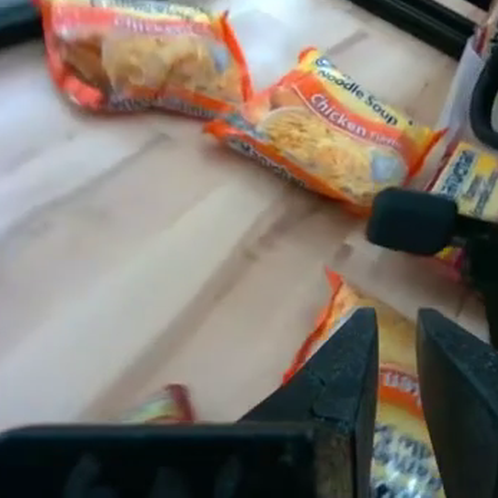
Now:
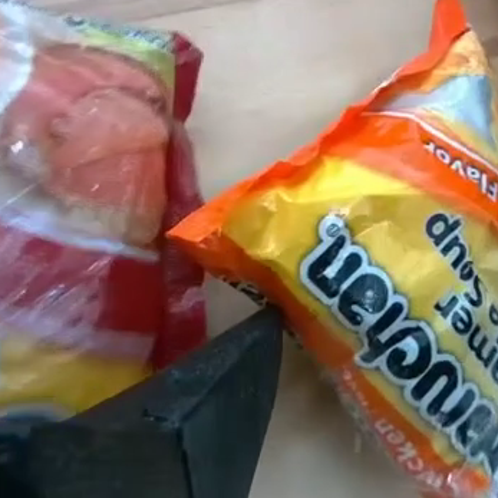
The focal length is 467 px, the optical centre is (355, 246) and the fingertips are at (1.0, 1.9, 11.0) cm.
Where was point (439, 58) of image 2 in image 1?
[328, 311]
